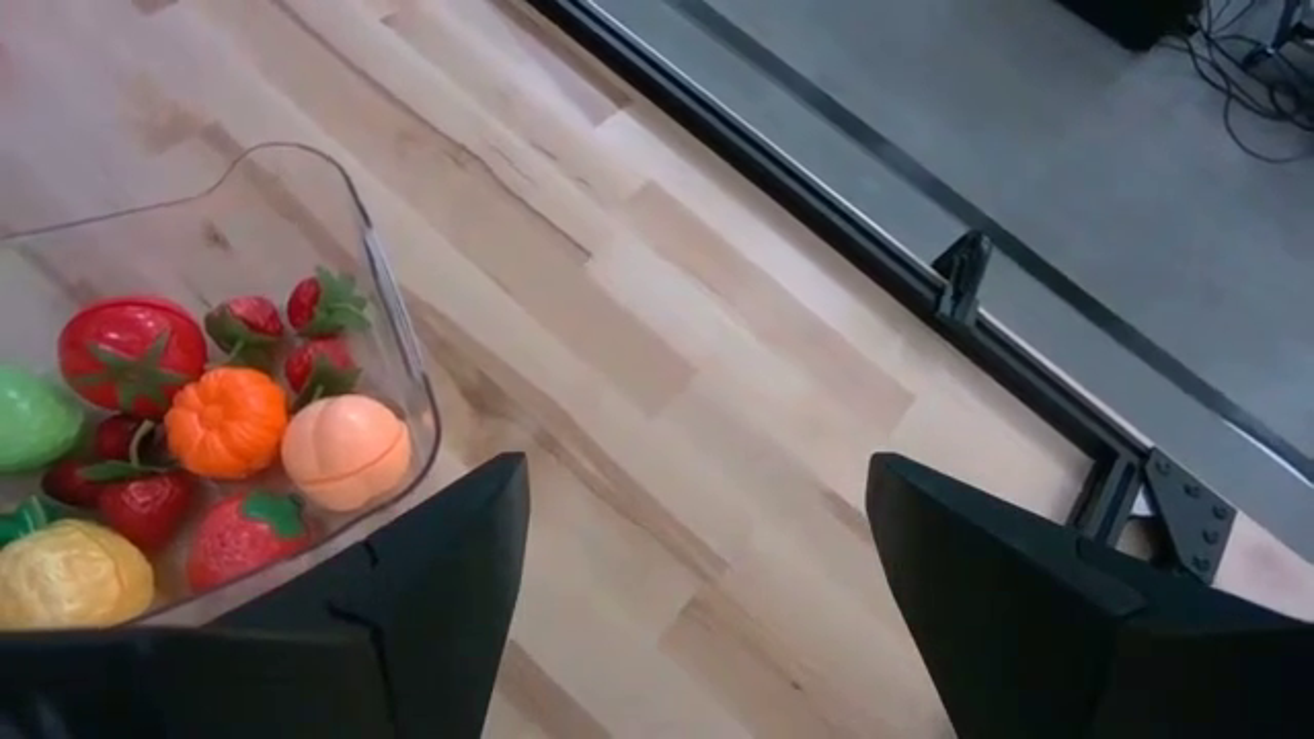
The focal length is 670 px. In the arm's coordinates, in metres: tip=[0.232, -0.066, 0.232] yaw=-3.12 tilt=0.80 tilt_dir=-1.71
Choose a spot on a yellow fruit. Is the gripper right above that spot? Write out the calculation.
Yellow fruit: at (74, 571)
Spot straight below the gripper: (597, 609)
Gap right in the image ≈ -0.205 m
Gap up in the image ≈ 0.005 m
Image right, in the arm's axes = (cos(yaw), sin(yaw)) = (cos(-3.12), sin(-3.12)) = (-1.000, -0.022)
Image up, in the arm's axes = (-sin(yaw), cos(yaw)) = (0.022, -1.000)
Move = gap right × image right + gap up × image up = -0.205 × (-1.000, -0.022) + 0.005 × (0.022, -1.000) = (0.205, 0.000) m
New position = tip + move = (0.232, -0.066) + (0.205, 0.000) = (0.437, -0.066) m
Length of the move = √(0.205² + 0.000²) = 0.205 m
Lined up (within 0.02 m)? 0.205 ≥ 0.02, so no
